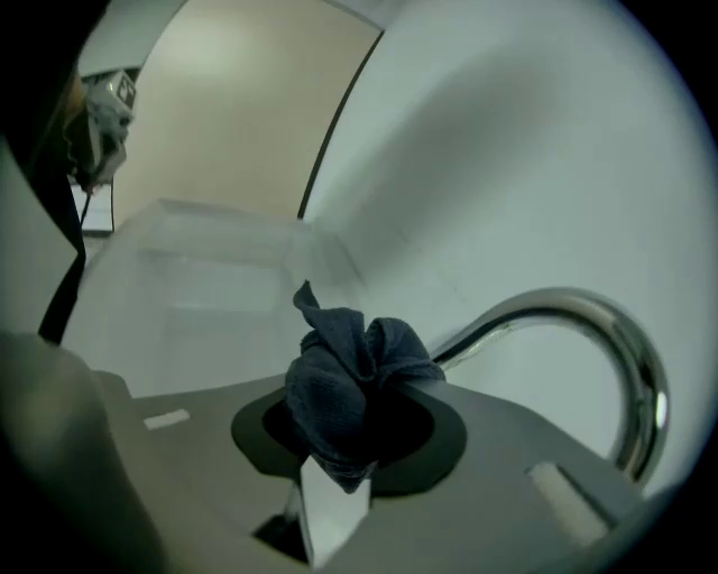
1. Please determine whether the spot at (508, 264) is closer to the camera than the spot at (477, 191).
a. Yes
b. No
a
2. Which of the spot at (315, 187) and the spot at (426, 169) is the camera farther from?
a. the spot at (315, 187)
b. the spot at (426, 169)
a
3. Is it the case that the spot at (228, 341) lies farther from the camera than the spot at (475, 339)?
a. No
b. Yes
b
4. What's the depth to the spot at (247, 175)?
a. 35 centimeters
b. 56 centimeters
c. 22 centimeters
b
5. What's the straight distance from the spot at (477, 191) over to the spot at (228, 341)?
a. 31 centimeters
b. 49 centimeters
b
